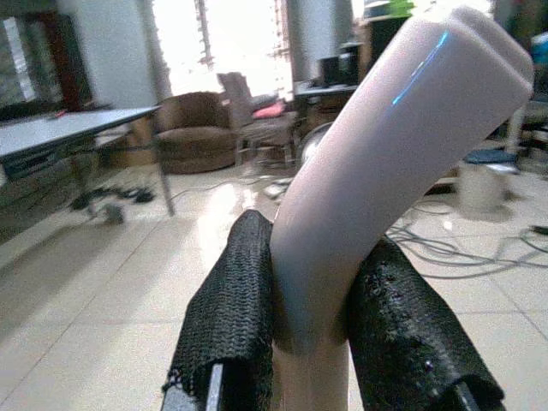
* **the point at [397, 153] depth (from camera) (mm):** 64
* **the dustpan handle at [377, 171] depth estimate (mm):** 65
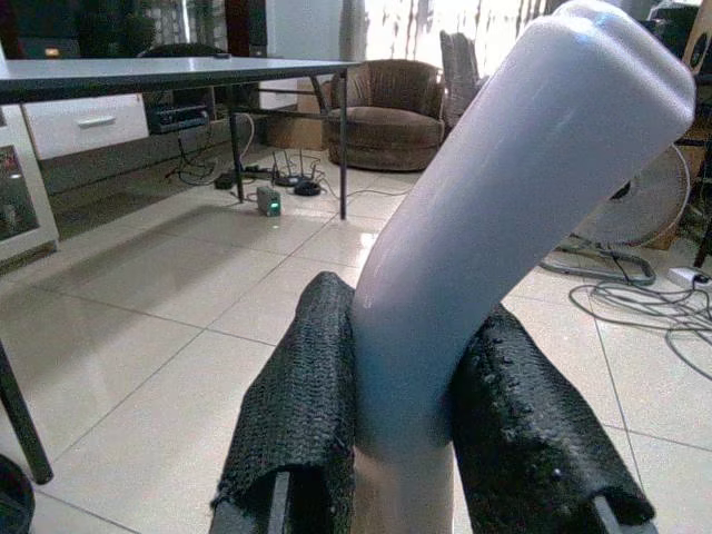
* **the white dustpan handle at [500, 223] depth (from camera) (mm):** 64
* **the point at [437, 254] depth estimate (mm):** 67
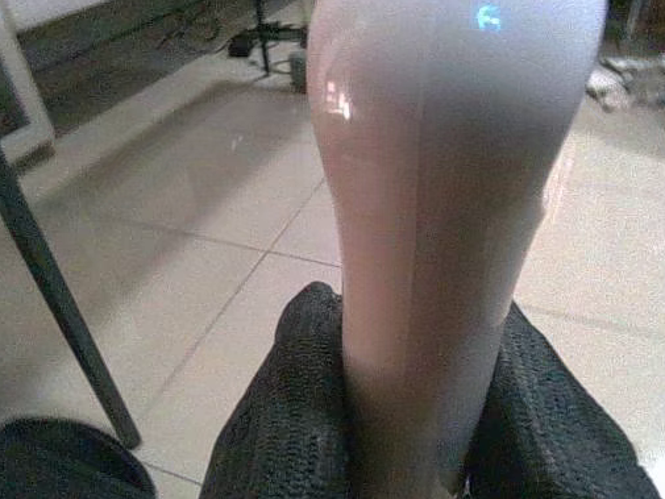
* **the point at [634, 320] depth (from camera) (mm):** 904
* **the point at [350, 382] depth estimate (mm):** 66
